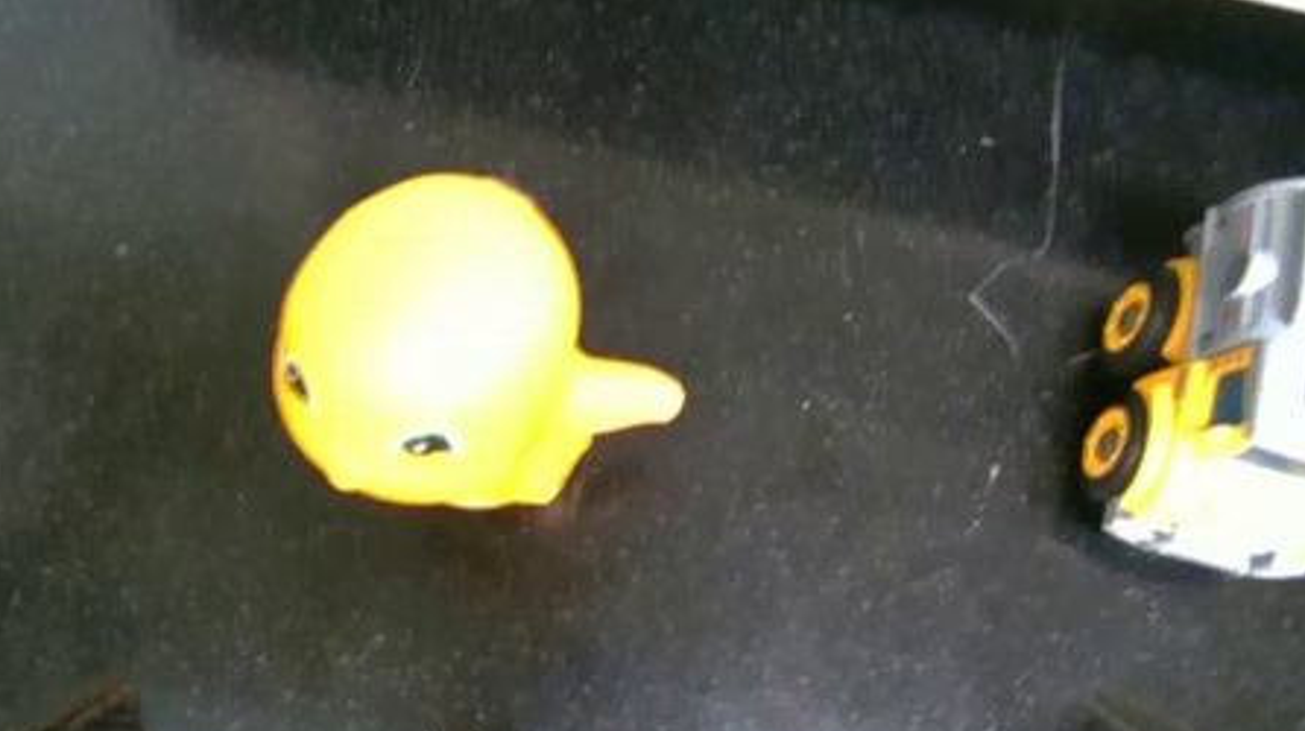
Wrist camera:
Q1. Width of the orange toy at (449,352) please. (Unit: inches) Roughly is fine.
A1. 3 inches

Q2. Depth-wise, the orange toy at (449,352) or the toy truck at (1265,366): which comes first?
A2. the orange toy

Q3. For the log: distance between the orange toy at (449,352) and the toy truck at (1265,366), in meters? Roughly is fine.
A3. 0.21 meters

